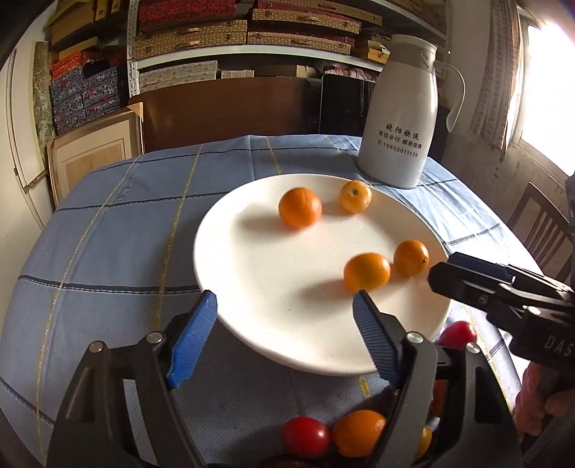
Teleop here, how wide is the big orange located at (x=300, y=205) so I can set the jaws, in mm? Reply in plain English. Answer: Somewhere near 46mm.
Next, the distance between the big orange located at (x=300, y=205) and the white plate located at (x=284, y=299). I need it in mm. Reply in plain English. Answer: Around 97mm, point to point.
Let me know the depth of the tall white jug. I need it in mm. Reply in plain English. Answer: About 293mm from the camera.
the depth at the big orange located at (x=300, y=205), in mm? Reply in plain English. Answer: 225mm or so.
